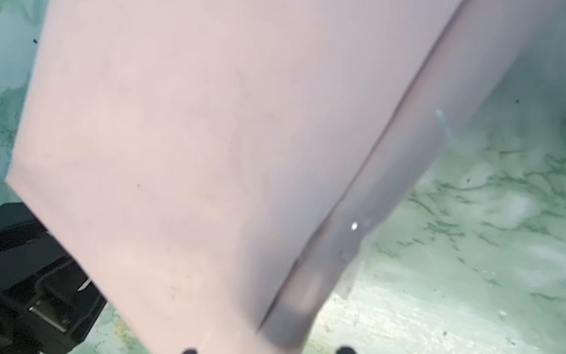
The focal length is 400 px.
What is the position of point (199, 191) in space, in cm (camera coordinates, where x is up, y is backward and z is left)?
(-0.3, -11.7, 2.4)

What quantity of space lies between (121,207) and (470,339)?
5.53 inches

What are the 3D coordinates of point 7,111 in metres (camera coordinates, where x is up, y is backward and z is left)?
(0.048, -0.300, 0.215)

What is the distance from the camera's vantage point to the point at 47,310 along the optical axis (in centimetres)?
20.4

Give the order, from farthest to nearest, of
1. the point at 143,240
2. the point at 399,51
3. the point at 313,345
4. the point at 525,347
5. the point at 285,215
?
the point at 313,345 > the point at 525,347 > the point at 143,240 > the point at 285,215 > the point at 399,51

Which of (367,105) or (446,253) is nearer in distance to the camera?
(367,105)

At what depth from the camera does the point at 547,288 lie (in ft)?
0.495

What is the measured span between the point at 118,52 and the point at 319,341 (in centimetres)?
15.1

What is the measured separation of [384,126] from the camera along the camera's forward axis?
0.091 meters

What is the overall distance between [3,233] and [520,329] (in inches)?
9.29

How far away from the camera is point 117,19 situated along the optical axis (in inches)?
4.70

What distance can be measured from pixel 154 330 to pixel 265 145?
7.5 centimetres

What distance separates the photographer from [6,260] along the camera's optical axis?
0.191 metres

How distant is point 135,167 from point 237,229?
41mm

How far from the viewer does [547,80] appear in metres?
0.139

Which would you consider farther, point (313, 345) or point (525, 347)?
point (313, 345)

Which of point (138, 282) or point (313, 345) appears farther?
point (313, 345)

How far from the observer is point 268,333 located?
11.5cm

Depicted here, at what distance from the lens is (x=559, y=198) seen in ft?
0.471

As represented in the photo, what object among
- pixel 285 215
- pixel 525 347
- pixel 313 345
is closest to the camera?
pixel 285 215

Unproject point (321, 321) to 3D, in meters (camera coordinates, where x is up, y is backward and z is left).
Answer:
(-0.063, -0.198, -0.018)

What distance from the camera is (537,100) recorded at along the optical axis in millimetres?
141

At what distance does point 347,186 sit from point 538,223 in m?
0.091
